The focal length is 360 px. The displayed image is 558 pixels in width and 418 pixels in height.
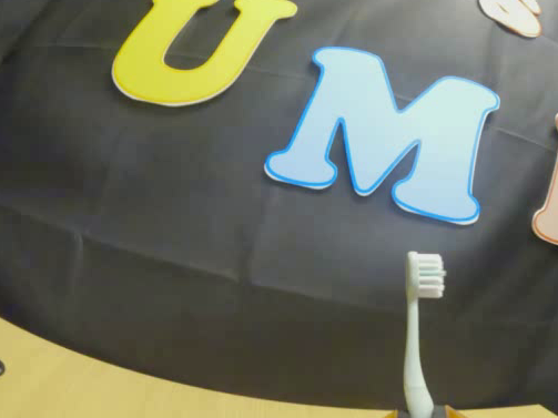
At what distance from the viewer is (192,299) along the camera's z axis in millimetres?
644

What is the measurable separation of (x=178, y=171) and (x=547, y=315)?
882 millimetres

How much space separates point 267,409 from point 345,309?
259 millimetres

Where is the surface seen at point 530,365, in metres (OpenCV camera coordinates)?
(0.569, 0.426, 0.602)

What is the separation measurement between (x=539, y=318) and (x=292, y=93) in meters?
0.787

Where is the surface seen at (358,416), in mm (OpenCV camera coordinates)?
(107, 404, 507)

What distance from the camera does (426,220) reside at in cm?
63.9

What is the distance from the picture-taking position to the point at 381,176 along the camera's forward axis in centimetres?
64.3

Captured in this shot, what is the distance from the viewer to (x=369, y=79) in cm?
66.4

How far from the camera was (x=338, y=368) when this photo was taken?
2.052ft

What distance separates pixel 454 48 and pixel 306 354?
32.06 inches

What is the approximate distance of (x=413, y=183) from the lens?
0.640 meters

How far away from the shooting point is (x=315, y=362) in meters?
0.629

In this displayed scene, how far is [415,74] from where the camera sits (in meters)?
0.665

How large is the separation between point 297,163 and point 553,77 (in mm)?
703

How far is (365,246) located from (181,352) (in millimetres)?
434

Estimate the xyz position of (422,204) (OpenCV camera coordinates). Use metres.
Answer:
(0.271, -0.013, 0.637)

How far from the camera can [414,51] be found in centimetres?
67.0
